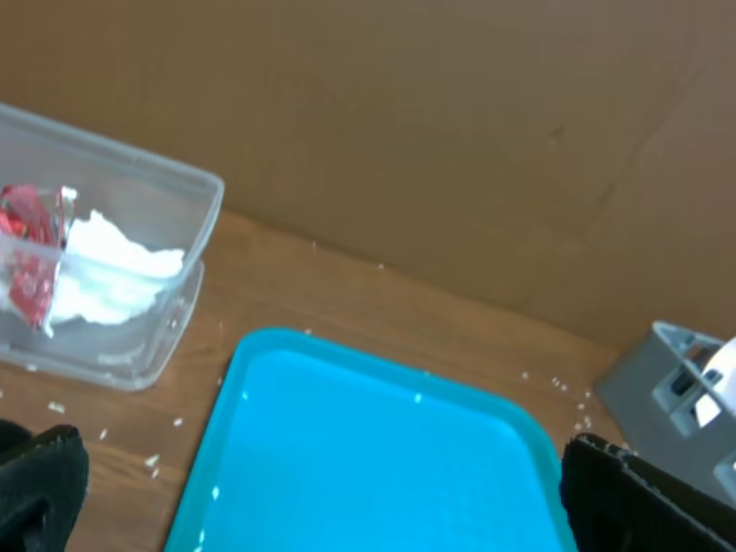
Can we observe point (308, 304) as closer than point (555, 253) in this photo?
Yes

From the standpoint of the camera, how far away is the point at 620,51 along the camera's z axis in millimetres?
540

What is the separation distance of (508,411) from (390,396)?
122 millimetres

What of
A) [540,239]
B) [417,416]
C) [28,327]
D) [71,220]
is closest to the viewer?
[28,327]

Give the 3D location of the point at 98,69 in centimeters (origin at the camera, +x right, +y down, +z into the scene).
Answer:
(-30.8, -23.6, 54.3)

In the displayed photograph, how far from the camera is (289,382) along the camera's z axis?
0.422 metres

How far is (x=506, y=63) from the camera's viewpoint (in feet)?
1.788

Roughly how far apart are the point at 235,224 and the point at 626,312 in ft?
1.794

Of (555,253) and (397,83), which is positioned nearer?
(397,83)

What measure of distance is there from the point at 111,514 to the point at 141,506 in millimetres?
18

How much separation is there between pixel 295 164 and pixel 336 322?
0.680 feet

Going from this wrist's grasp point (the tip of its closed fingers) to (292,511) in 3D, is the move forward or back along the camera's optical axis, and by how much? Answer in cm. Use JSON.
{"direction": "forward", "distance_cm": 23.3}

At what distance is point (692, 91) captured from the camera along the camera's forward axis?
56.3 cm

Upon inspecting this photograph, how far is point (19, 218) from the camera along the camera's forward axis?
370 mm

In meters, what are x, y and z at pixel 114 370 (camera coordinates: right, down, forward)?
(-0.188, 0.070, 0.353)

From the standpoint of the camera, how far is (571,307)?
2.349 ft

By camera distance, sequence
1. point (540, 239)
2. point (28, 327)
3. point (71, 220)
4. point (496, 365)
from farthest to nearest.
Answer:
1. point (540, 239)
2. point (496, 365)
3. point (71, 220)
4. point (28, 327)

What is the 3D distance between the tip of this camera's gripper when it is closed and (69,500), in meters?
0.047

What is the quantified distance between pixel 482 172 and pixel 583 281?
0.218m

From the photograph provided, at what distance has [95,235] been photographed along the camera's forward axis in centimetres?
42.7

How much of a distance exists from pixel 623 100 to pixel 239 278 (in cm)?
46.1

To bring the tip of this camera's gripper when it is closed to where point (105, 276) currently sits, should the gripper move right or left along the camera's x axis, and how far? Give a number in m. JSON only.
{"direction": "left", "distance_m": 0.156}

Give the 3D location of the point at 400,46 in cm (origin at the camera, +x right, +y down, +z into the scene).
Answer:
(3.4, -24.4, 53.4)

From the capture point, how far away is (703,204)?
2.083ft

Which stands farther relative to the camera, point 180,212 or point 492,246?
point 492,246

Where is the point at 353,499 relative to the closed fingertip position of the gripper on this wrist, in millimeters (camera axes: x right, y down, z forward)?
(-2, 126, 261)

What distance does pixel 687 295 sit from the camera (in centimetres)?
70.7
